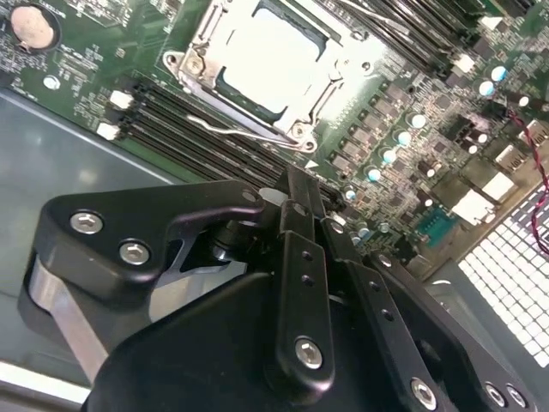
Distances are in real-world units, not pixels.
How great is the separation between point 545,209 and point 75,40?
10.83 inches

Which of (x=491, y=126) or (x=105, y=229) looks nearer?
(x=105, y=229)

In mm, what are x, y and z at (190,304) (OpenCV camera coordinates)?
(-18, 21, 72)

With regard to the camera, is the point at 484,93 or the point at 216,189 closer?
the point at 216,189

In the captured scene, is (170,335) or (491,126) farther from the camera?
(491,126)

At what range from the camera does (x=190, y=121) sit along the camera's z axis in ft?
0.672

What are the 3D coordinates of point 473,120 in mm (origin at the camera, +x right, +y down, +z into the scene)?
(127, -53, 213)

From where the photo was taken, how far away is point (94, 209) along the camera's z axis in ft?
0.249

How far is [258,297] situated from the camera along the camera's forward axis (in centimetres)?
8.0

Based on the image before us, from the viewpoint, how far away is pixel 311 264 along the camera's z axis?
90 mm

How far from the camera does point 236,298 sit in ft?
0.252

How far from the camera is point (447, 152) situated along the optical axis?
0.223 meters

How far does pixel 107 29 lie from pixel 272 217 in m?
0.148

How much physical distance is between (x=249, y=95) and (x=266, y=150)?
0.122ft

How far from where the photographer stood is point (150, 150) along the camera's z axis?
0.212 m

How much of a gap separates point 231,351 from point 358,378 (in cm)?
2.8

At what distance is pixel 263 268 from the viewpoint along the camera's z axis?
101 millimetres

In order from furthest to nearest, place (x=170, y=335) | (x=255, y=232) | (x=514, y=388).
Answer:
(x=255, y=232), (x=514, y=388), (x=170, y=335)

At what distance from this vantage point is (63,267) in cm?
6.8

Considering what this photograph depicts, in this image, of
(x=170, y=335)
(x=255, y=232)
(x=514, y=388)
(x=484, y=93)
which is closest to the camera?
(x=170, y=335)

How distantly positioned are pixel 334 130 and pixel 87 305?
0.178 metres

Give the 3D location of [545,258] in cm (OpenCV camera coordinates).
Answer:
(14.2, 2.8, 17.4)
